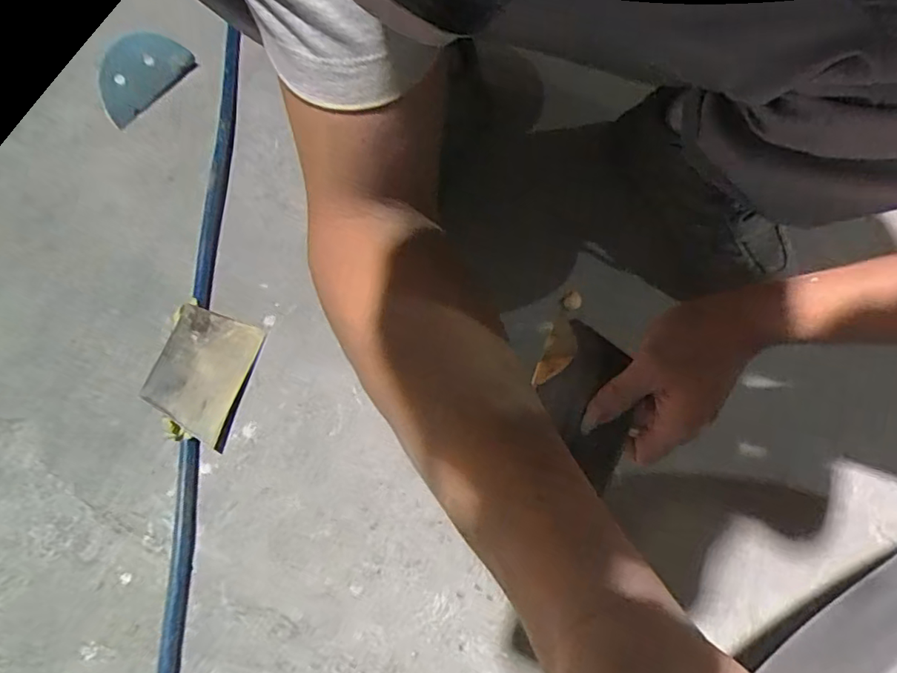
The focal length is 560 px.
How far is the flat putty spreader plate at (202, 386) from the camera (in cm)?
49.9
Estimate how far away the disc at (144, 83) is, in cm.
63.2
